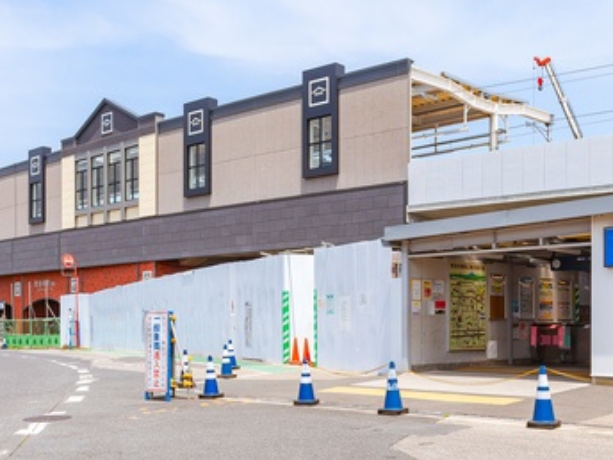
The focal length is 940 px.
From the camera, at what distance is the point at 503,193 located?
89.0 ft

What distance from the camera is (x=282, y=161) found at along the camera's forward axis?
39.0 metres

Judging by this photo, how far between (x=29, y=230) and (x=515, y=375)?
4314 centimetres

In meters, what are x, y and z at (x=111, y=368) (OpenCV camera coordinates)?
(-5.89, 4.17, 28.69)

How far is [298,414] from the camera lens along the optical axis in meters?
14.6

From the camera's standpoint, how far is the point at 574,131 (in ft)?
118

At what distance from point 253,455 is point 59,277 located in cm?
4681

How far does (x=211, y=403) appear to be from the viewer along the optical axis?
16.6 m

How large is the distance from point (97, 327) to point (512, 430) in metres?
34.3

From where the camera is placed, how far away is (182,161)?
4484 cm

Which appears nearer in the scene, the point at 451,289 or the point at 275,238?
the point at 451,289

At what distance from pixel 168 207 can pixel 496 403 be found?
32454mm

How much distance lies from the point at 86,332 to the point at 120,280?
4.59 meters

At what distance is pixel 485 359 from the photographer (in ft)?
78.3

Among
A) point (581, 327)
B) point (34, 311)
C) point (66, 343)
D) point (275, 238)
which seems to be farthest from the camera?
point (34, 311)

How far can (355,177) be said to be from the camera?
35026mm

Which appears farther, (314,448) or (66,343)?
(66,343)

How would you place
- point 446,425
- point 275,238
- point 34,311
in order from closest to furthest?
point 446,425
point 275,238
point 34,311

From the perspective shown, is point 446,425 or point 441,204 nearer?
point 446,425

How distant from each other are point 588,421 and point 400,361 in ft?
28.9

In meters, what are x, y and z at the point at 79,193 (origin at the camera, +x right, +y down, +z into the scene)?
(-12.78, -2.06, 53.29)

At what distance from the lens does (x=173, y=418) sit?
1433 centimetres

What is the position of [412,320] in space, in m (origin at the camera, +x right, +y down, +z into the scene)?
(2.46, 2.09, 21.79)
